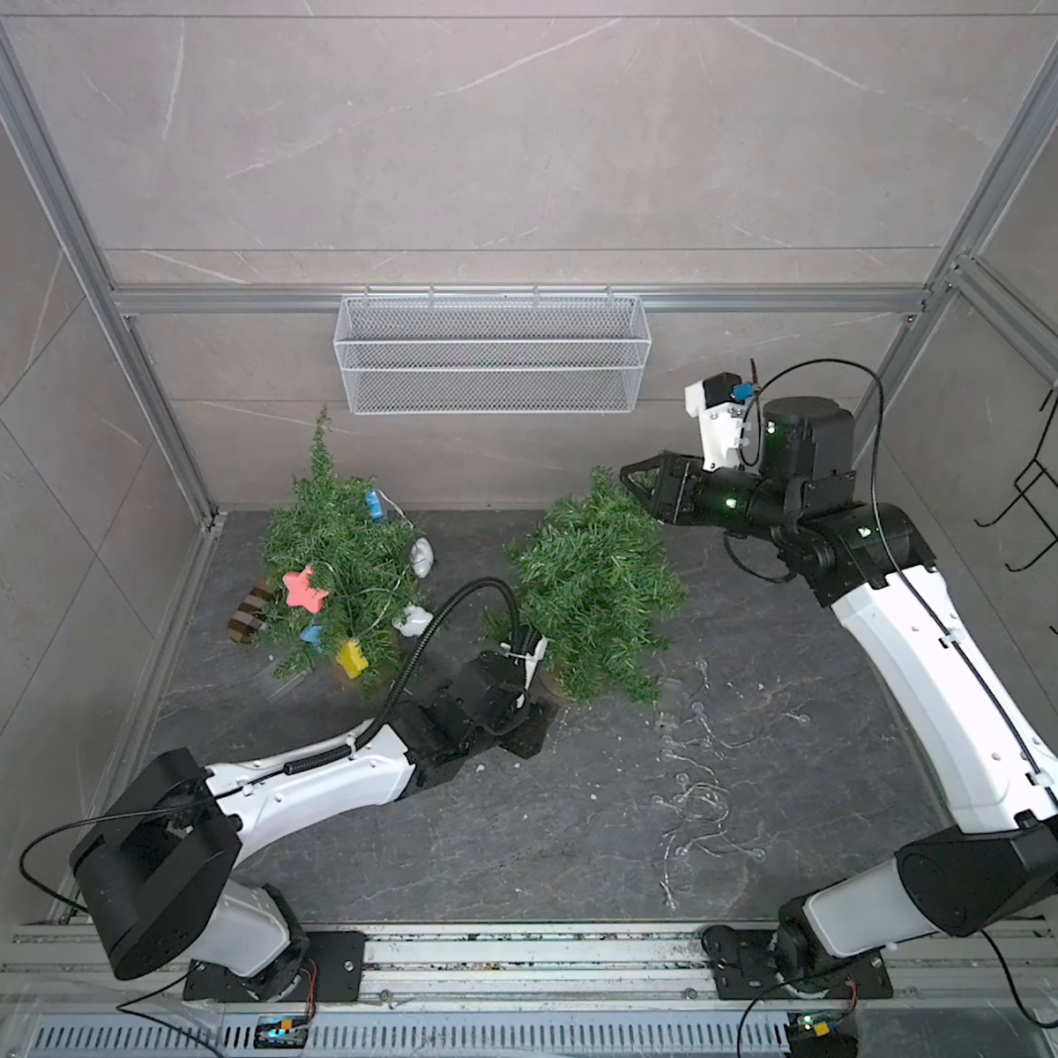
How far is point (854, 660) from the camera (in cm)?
103.0
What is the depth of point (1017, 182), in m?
0.811
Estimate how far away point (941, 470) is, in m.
0.960
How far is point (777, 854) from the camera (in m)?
0.836
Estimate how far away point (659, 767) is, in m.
0.912
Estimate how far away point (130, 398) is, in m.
1.031
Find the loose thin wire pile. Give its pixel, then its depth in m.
(699, 806), 0.873 m
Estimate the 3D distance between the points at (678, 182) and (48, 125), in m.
0.782
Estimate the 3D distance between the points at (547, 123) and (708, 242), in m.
0.272
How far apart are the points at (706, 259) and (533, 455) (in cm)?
41.4
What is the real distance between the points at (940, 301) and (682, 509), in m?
0.649
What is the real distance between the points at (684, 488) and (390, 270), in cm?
56.4
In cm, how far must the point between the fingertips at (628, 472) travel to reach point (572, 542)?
9.9
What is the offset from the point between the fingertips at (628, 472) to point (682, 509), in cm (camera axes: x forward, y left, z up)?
-9.0, -3.2, -4.8
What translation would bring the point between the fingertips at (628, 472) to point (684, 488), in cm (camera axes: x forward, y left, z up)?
-9.8, -3.1, -2.9
